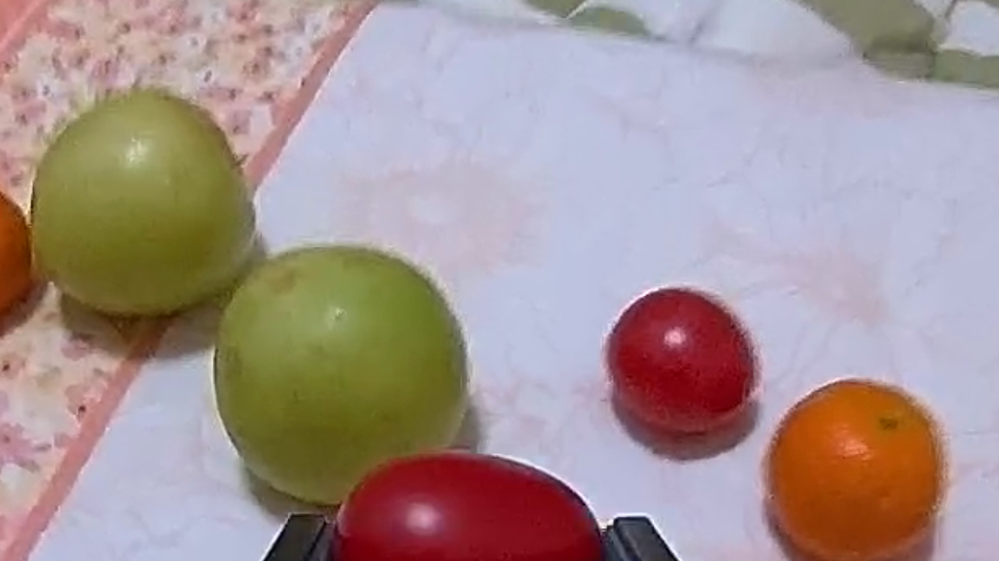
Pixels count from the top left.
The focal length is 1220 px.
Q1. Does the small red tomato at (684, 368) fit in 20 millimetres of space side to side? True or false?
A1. False.

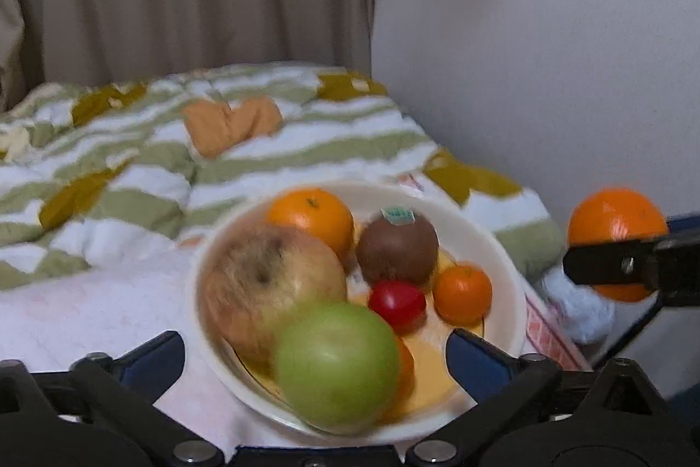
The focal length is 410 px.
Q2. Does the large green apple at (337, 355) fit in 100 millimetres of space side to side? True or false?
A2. True.

